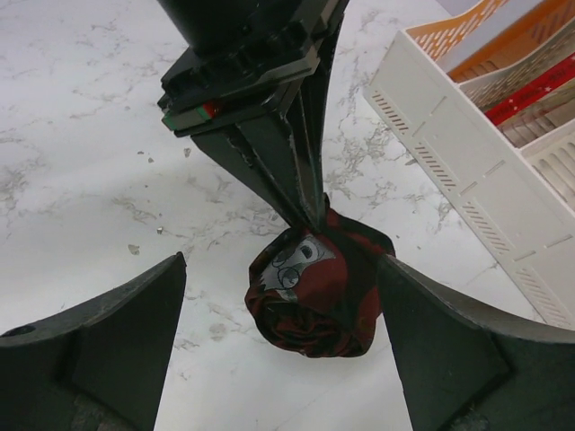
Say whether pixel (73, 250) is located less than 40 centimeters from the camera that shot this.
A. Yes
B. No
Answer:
A.
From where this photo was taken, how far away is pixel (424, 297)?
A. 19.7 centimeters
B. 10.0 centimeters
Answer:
B.
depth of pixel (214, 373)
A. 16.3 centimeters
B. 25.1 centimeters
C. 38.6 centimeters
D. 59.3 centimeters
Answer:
B.
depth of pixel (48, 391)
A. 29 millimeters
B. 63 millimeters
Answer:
B.
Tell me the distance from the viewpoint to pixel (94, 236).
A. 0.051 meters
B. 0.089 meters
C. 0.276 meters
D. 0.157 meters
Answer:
C.
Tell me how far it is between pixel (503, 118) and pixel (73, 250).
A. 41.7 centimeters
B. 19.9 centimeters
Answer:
A.
